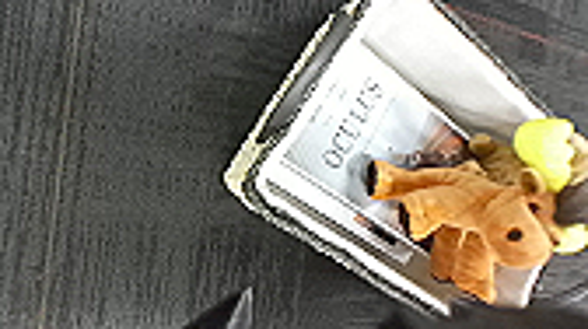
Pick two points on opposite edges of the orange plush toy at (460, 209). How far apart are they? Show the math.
Actual size ≈ 12.5 cm
Endpoints: (455, 279), (463, 171)
Apparent size = √((463 - 455)² + (279 - 171)²) = 108 px
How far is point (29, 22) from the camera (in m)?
0.364
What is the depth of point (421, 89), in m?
0.443
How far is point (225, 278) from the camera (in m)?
0.455
